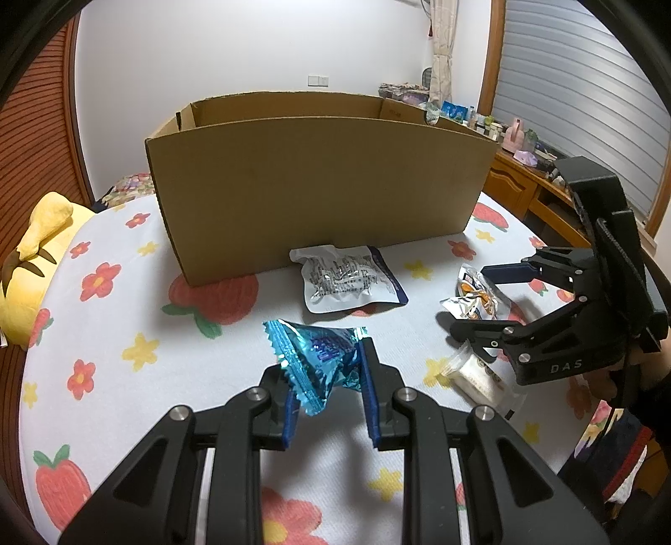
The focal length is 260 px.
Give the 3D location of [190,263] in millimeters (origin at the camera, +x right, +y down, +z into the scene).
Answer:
(-103, -10, 164)

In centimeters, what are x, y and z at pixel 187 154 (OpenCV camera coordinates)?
(-7.9, -6.7, 11.2)

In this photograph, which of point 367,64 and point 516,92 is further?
point 367,64

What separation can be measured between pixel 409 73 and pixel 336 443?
8.179ft

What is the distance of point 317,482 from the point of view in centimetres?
9.8

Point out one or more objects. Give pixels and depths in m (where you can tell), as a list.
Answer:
- small clear-wrapped pale snack (469,373)
- yellow plush toy (37,268)
- flowered cloth (126,335): 0.140 m
- open cardboard box (318,184): 0.161 m
- shiny blue snack packet (312,356): 0.091 m

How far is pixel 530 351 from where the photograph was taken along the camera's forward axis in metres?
0.106

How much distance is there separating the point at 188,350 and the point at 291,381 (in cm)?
10.2

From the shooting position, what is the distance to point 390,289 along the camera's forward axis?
18.9 centimetres

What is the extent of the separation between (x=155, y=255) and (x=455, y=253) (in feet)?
0.988

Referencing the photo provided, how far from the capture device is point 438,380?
146 mm

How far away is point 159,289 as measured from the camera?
175 mm

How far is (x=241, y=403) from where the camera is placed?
6.8 cm

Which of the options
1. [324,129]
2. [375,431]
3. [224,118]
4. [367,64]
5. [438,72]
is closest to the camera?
[375,431]

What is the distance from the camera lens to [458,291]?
197mm

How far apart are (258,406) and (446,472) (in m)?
0.056

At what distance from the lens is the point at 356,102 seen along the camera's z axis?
32.7cm

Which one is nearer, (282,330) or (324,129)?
(282,330)
